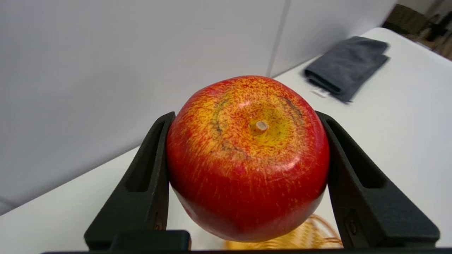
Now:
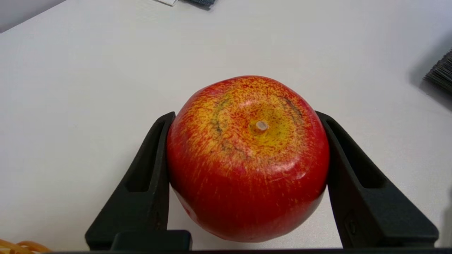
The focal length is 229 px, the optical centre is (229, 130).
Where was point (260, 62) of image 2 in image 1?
[382, 146]
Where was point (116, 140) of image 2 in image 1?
hidden
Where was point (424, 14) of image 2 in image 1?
out of view
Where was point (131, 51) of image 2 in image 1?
hidden
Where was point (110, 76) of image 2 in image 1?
hidden
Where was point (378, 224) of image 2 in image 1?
on the gripper
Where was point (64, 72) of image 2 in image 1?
hidden
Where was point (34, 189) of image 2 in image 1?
hidden
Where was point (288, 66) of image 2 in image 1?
[401, 152]
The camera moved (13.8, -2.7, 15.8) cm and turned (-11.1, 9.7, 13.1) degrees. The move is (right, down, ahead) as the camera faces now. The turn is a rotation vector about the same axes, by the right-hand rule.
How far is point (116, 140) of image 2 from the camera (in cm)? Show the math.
Same point in image 1: hidden, so can't triangulate
Estimated depth ≈ 17.3 cm
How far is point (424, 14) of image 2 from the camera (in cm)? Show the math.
Same point in image 1: out of view, so can't triangulate
Estimated depth ≈ 28.5 cm
